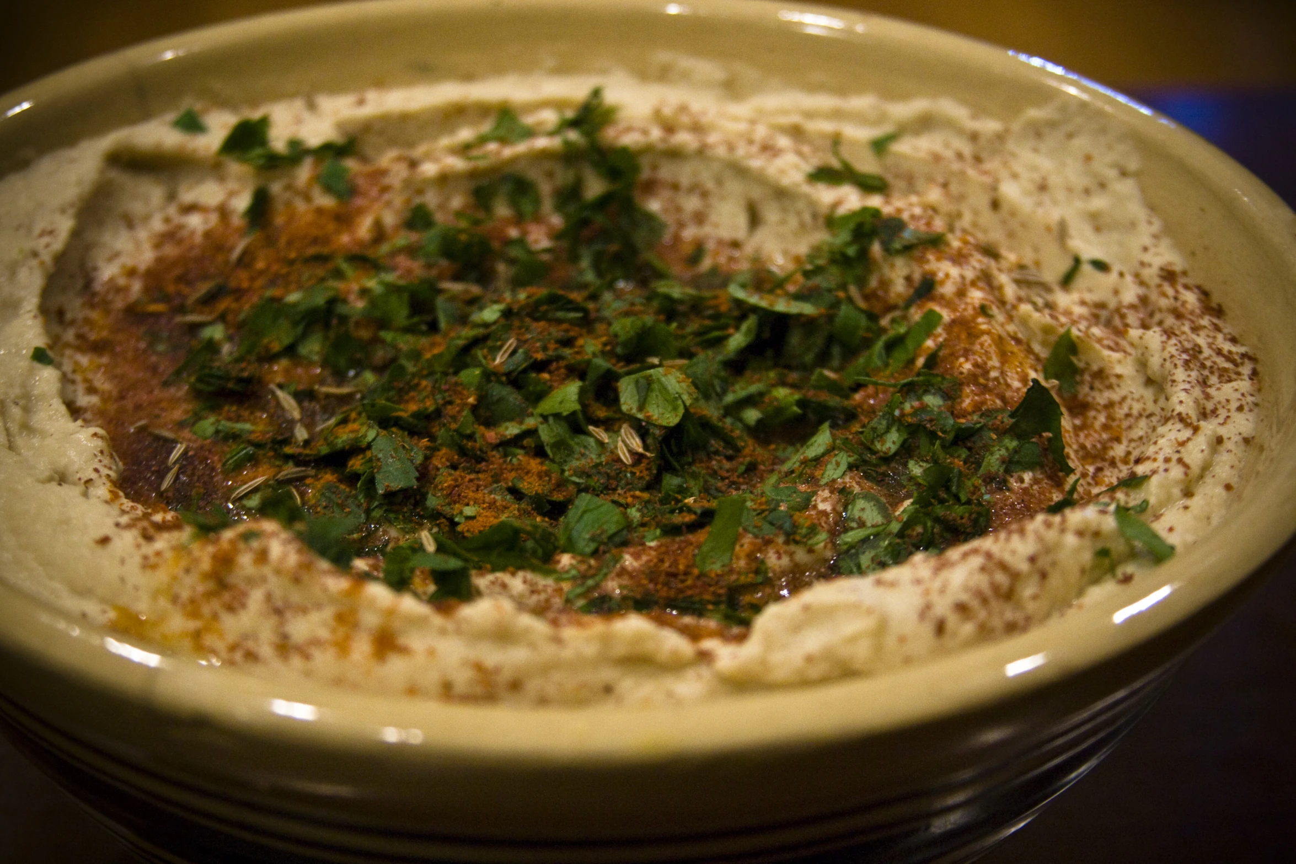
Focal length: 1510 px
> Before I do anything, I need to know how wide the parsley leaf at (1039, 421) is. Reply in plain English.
Edge to edge, the parsley leaf at (1039, 421) spans 0.3 inches.
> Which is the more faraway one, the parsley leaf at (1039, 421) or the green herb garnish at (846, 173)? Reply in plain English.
Between the parsley leaf at (1039, 421) and the green herb garnish at (846, 173), the more distant from the lens is the green herb garnish.
